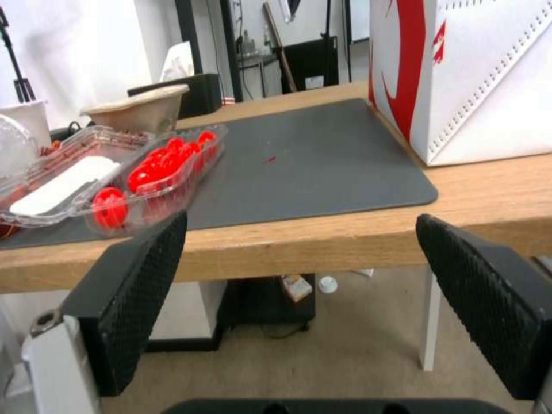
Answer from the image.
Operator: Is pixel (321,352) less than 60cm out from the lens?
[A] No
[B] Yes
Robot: A
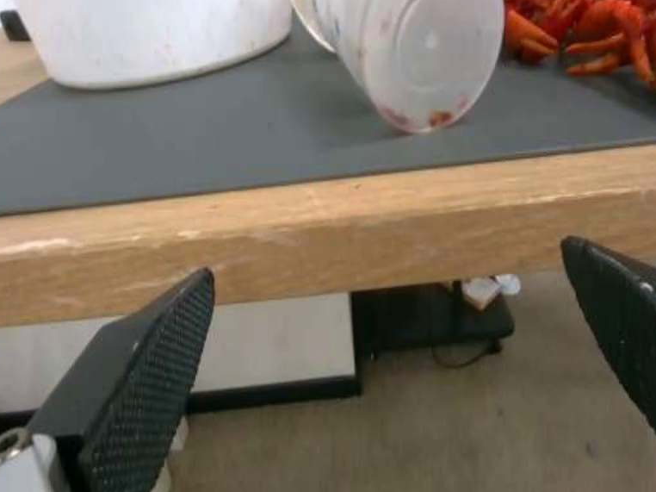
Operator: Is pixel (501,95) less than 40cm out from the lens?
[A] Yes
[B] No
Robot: A
